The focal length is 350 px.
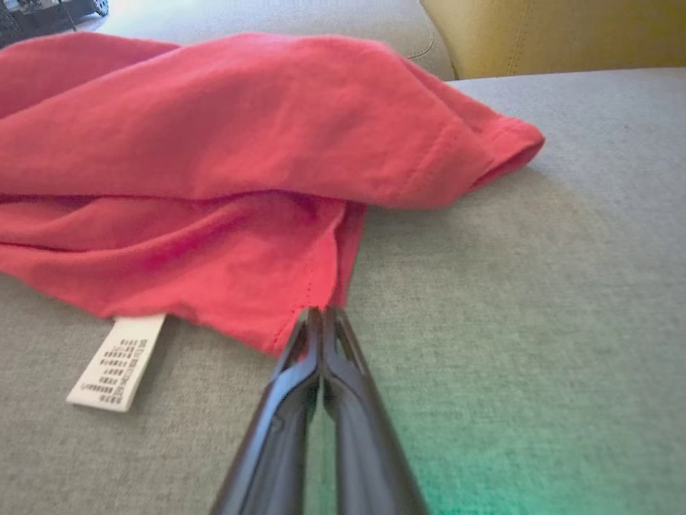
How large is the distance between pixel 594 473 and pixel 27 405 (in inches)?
7.76

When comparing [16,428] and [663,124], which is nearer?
[16,428]

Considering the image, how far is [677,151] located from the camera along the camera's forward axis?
0.695 feet

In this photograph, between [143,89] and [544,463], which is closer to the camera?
[544,463]

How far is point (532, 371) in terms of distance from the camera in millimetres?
131

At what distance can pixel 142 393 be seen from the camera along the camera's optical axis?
0.413 feet

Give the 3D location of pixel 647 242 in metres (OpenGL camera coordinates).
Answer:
(0.138, 0.007, -0.168)

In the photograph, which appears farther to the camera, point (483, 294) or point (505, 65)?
point (505, 65)

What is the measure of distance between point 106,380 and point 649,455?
182 mm

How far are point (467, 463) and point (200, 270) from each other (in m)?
0.12

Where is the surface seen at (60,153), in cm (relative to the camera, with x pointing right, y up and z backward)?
(-11.8, 4.3, -13.8)

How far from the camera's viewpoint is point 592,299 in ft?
0.49

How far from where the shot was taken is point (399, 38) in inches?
17.85

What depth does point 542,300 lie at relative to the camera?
0.15 metres

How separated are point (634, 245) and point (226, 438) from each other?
0.19 metres

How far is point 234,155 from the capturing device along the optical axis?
14.3 cm

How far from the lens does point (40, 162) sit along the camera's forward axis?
139mm

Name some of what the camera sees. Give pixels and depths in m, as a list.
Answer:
- label (117, 361): 0.128 m
